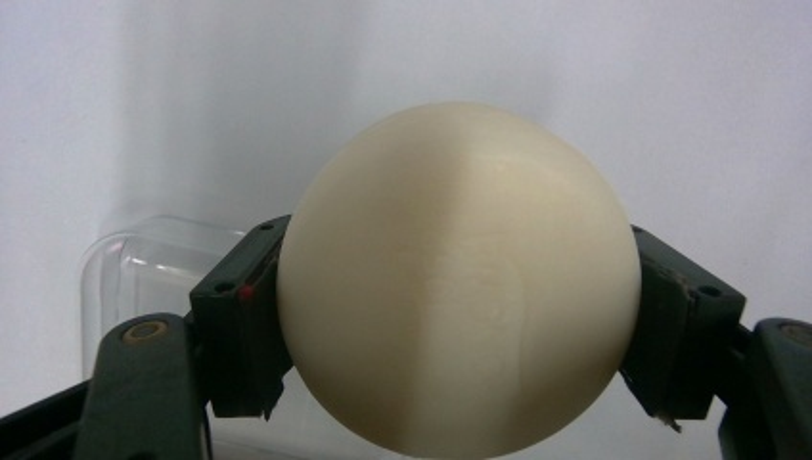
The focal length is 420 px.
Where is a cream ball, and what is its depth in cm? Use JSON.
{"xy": [458, 282], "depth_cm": 7.0}
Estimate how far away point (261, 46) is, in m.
0.137
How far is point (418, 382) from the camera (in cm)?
7.3
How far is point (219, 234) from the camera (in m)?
0.157
